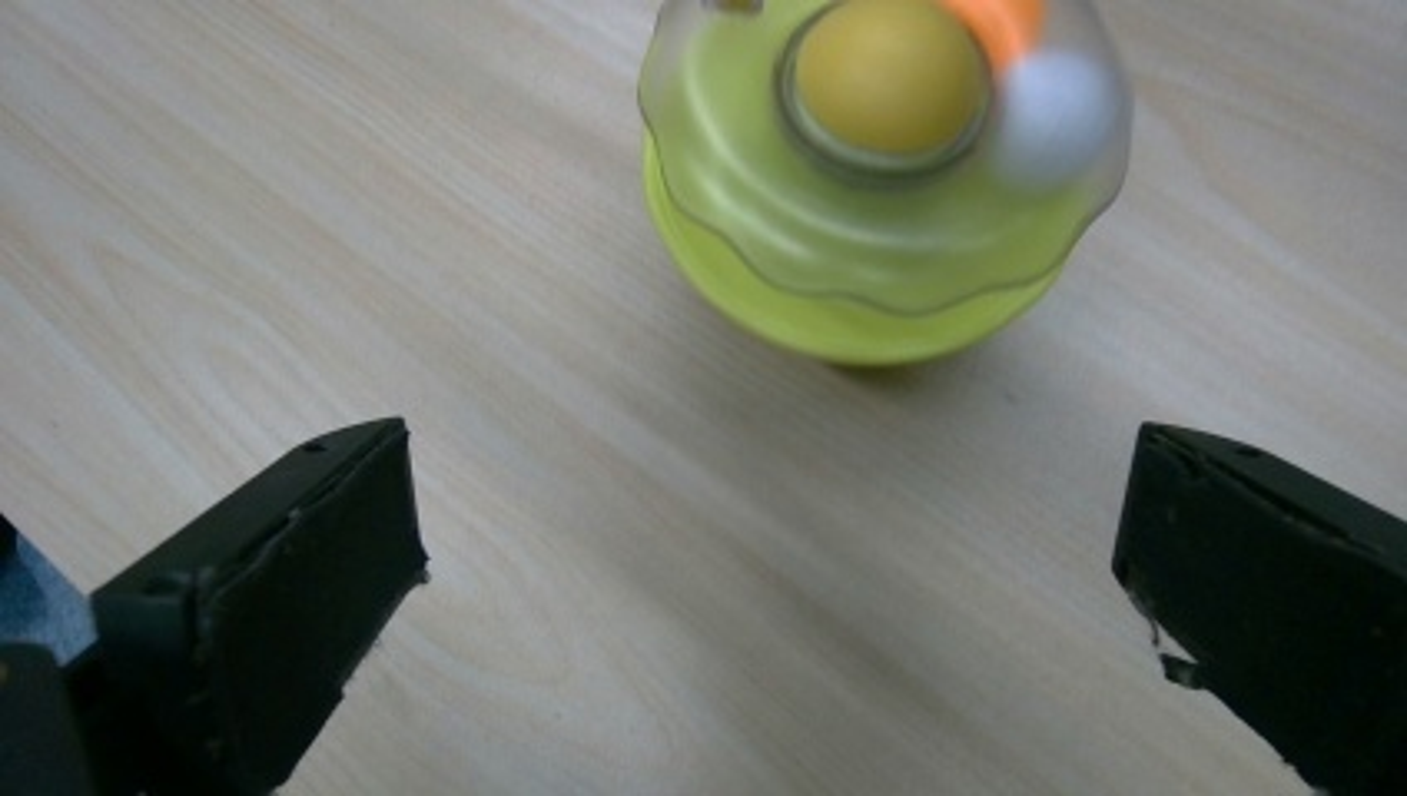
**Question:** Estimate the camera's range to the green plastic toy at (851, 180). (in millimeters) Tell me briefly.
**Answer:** 117 millimeters or so.

